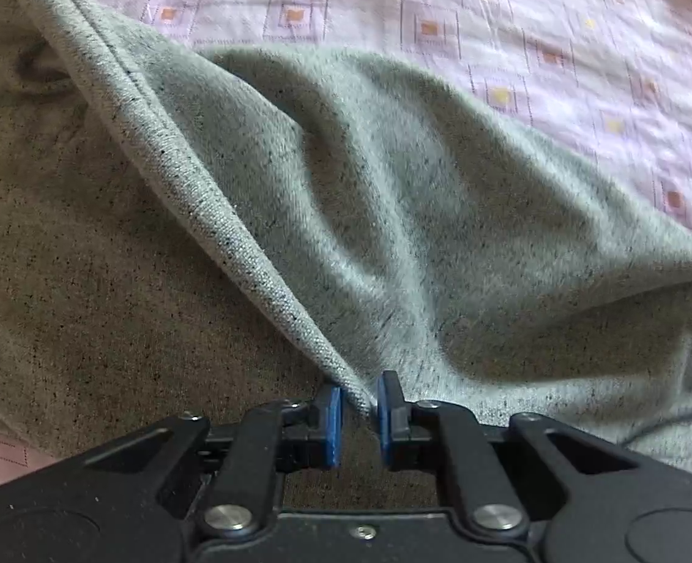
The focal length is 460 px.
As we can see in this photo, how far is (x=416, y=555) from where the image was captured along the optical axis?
0.054 m

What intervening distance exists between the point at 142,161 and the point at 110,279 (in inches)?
2.80

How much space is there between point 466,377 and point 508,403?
22 mm

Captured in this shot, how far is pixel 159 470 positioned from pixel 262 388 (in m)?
0.103

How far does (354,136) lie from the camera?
171mm

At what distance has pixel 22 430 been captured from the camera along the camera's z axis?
16.8 centimetres

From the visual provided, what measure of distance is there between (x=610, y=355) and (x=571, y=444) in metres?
0.130

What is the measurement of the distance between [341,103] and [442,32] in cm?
11.1

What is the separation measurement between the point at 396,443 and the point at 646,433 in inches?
6.80

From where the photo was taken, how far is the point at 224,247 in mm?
136

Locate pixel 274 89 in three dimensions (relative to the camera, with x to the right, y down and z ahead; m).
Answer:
(-0.030, -0.078, 0.174)

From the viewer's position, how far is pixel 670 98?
0.241m

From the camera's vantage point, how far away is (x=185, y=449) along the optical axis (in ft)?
0.264

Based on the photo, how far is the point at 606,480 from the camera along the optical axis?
6.3 cm

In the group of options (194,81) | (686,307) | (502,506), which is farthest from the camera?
(686,307)

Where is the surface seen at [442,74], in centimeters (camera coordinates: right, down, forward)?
(5.2, -11.3, 22.7)

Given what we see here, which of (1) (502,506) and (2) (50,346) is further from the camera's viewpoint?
(2) (50,346)

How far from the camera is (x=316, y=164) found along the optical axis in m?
0.172

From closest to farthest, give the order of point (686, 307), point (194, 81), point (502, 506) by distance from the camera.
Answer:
1. point (502, 506)
2. point (194, 81)
3. point (686, 307)

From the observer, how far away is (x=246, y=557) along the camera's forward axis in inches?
2.09

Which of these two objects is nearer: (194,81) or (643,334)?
(194,81)

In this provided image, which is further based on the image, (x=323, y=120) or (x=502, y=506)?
(x=323, y=120)

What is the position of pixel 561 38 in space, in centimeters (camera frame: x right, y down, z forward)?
(13.7, -15.6, 24.0)
